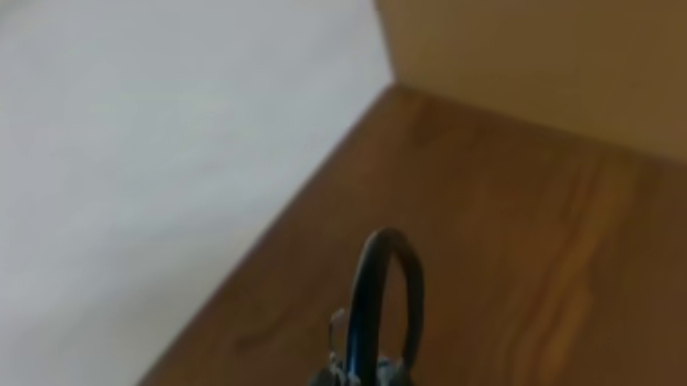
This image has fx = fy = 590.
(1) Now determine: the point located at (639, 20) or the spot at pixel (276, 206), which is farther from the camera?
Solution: spot at pixel (276, 206)
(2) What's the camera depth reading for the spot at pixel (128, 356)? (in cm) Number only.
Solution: 58.0
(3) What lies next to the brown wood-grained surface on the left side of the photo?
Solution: A plain white surface.
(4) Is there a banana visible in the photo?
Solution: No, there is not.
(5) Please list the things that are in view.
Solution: A dark curved loop, a brown wood-grained surface, a white surface and a tan surface.
